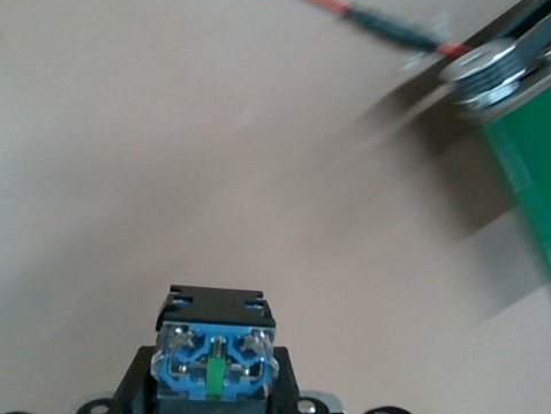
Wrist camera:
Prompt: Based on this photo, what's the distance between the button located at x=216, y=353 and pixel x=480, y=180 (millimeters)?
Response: I get 239 mm.

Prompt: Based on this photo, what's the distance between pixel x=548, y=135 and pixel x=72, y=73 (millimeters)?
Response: I get 243 mm.

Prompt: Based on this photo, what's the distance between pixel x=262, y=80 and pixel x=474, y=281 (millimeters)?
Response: I get 208 mm.

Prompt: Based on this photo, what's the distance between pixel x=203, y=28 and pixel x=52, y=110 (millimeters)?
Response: I get 94 mm.

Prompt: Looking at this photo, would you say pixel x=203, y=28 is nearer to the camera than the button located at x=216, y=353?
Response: no

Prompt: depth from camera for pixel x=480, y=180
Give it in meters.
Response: Looks like 0.302 m.

